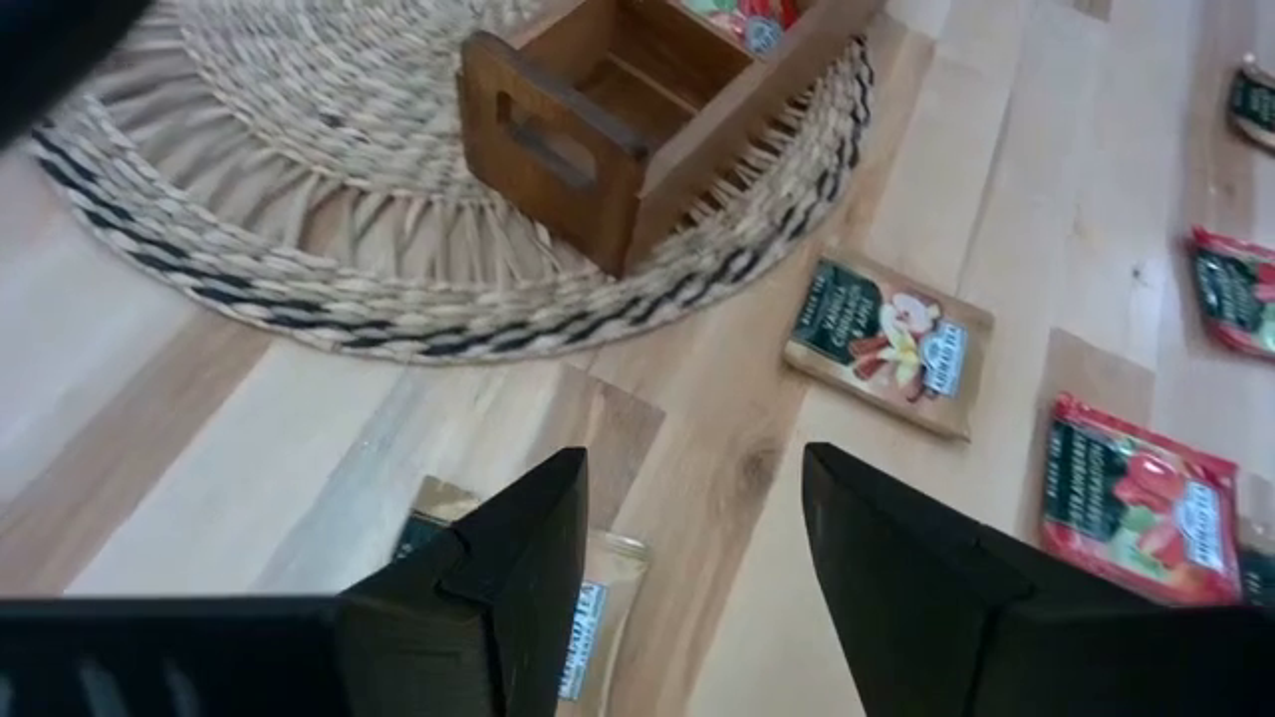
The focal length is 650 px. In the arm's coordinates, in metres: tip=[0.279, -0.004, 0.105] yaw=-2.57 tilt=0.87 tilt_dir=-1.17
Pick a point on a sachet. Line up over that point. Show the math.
Sachet: at (596, 596)
Where the gripper would land: (610, 588)
Error right in the picture ≈ -0.004 m
Error up in the picture ≈ -0.002 m
Picture right, in the arm's axes = (cos(yaw), sin(yaw)) = (cos(-2.57), sin(-2.57)) = (-0.841, -0.541)
Picture up, in the arm's axes = (-sin(yaw), cos(yaw)) = (0.541, -0.841)
Move = error right × picture right + error up × picture up = -0.004 × (-0.841, -0.541) + (-0.002) × (0.541, -0.841) = (0.002, 0.004) m
New position = tip + move = (0.279, -0.004) + (0.002, 0.004) = (0.281, 0.000) m
Length of the move = √(0.002² + 0.004²) = 0.004 m
Lined up before moving (within 0.02 m)? 0.004 < 0.02, so yes
